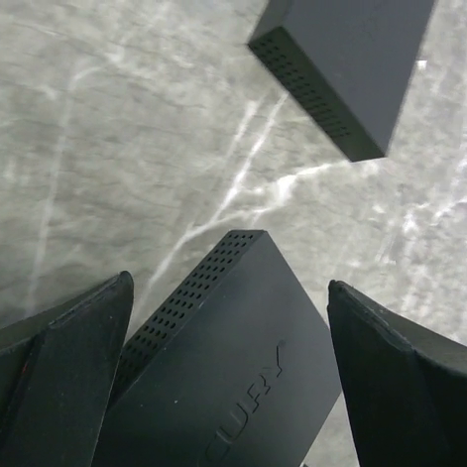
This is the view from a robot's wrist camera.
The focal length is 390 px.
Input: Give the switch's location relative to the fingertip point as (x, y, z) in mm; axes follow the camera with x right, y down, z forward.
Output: (-1, 35, 0)
